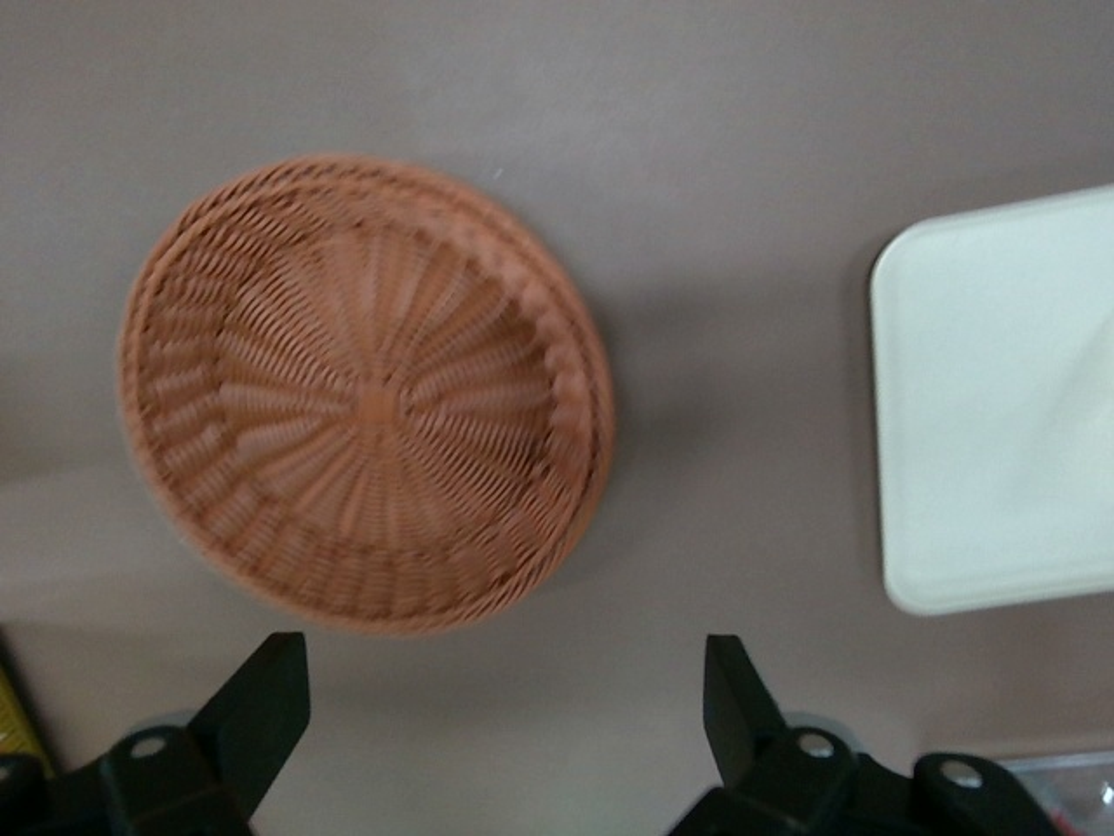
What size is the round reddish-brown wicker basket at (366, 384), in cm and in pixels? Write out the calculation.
True span ≈ 28.6 cm
Opposite edges: (138, 278), (594, 506)
Span in pixels = √((594 - 138)² + (506 - 278)²) = 510 px
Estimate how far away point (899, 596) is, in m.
0.471
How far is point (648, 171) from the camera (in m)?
0.396
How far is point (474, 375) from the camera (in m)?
0.427
